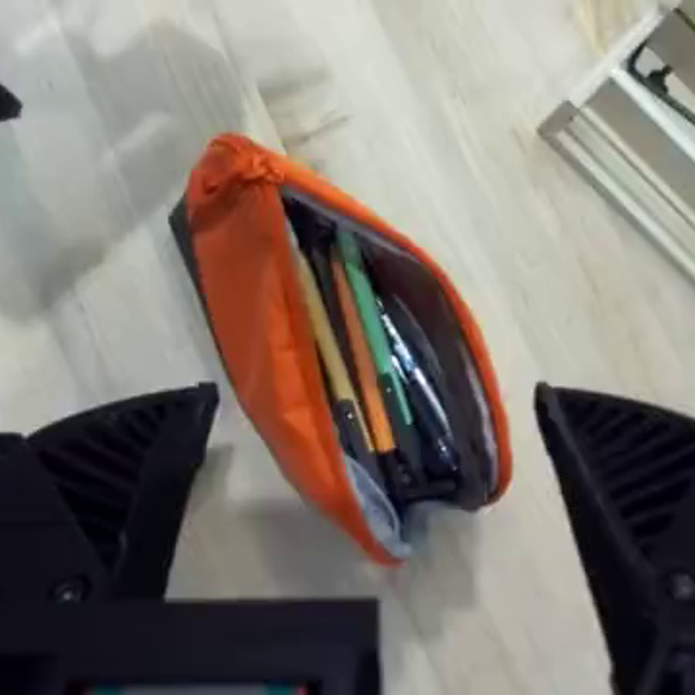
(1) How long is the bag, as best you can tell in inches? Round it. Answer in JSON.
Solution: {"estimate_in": 9}
